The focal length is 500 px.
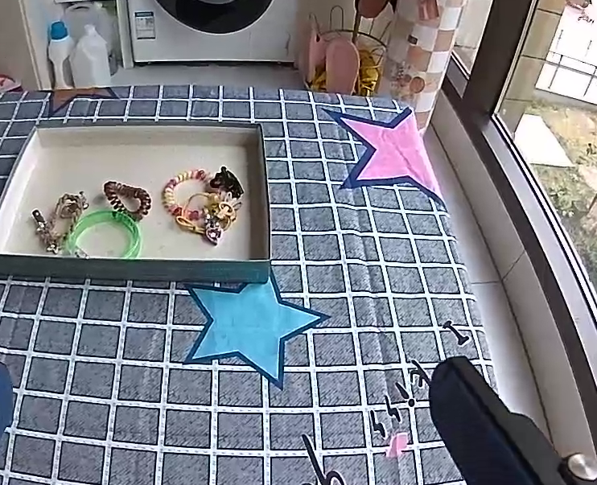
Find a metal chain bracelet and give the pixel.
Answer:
(59,219)

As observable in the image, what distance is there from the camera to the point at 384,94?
1.359 m

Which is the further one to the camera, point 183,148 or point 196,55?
point 196,55

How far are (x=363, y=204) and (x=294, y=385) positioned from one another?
23.8 centimetres

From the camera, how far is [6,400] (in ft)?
0.325

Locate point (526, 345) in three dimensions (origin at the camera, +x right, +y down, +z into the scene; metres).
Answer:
(0.583, 0.259, 1.141)

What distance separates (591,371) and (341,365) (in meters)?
0.755

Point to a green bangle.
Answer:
[108,233]

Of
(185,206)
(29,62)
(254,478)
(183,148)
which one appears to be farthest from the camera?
(29,62)

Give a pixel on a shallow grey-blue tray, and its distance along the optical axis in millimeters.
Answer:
(11, 199), 491 millimeters

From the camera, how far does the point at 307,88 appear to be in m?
1.683

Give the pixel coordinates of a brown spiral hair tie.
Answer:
(128,197)

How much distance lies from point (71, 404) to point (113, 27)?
1533 millimetres

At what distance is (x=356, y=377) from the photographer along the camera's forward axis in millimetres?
436

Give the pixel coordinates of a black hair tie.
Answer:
(228, 181)

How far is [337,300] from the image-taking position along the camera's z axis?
1.598 ft

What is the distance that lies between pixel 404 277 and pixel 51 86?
4.720 ft

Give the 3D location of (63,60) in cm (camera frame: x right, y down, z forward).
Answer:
(-75.8, -60.2, 142.0)

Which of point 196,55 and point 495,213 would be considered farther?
point 196,55

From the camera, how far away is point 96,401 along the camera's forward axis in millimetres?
386

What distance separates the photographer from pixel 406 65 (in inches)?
49.25

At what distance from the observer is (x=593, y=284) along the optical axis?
104.7 centimetres
